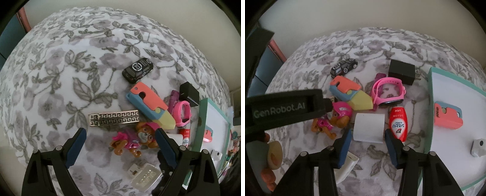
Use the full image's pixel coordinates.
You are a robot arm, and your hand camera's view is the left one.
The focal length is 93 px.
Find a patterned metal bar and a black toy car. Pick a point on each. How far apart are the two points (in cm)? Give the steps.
Patterned metal bar: pixel (114, 119), depth ≈ 14.1 cm
Black toy car: pixel (138, 70), depth ≈ 15.2 cm
Offset across the image ≈ 9.2 cm
Depth offset = 15.2 - 14.1 = 1.1 cm
Total distance = √(offset across the image² + depth offset²) = √(9.2² + 1.1²) = 9.3 cm
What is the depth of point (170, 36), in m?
0.24
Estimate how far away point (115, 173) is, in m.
0.13
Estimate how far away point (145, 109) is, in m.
0.15
